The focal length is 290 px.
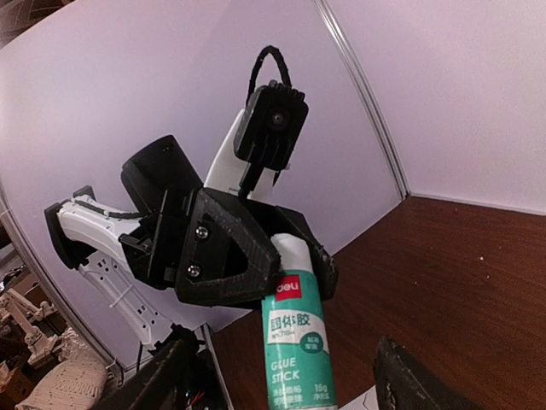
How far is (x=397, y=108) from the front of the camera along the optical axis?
0.755 m

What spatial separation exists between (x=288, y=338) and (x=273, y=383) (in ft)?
0.054

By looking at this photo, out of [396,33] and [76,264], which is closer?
[76,264]

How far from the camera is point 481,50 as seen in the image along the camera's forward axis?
1.425 ft

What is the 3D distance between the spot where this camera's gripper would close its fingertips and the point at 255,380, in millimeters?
472

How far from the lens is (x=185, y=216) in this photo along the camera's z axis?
16.7cm

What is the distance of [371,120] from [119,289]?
2.641ft

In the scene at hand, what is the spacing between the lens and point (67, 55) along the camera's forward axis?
50.6cm

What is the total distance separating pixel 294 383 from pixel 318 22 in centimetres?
89.8

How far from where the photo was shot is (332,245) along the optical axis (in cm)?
82.3

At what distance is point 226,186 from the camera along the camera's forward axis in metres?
0.194

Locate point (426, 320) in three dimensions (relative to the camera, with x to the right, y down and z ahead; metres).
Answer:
(0.250, 0.196, 0.412)

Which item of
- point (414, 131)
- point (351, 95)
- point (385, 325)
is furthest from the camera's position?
point (351, 95)

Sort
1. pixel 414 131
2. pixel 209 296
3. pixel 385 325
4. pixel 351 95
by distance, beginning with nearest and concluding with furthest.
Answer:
pixel 209 296, pixel 385 325, pixel 414 131, pixel 351 95

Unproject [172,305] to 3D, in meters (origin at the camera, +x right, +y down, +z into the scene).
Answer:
(-0.266, 0.260, 0.676)

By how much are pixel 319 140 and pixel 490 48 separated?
19.76 inches

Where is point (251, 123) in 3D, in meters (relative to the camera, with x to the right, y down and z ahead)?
(-0.015, -0.047, 0.167)

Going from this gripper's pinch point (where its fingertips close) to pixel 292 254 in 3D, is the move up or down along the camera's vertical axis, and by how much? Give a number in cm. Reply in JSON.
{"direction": "up", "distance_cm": 3.4}

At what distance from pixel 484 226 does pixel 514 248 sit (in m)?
0.109

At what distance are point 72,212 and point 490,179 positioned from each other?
0.846 metres

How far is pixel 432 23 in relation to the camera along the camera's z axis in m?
0.497

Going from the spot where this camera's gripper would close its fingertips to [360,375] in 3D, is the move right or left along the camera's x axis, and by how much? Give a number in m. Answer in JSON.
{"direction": "right", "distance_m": 0.128}

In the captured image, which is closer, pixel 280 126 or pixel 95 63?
pixel 280 126

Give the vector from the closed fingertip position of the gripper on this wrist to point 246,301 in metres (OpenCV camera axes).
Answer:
(-0.015, -0.014, 0.023)

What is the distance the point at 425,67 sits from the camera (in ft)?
1.931

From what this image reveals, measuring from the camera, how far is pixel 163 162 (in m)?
0.227

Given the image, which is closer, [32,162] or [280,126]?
[280,126]
